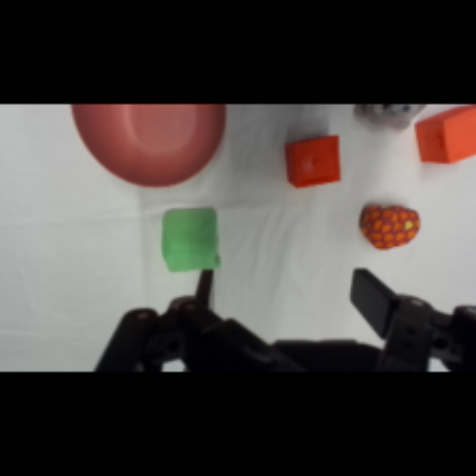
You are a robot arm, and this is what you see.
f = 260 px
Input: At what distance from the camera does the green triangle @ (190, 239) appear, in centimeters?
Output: Estimated at 36.1 cm.
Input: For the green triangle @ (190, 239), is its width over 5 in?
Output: no
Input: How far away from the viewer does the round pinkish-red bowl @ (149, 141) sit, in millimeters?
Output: Roughly 355 mm.
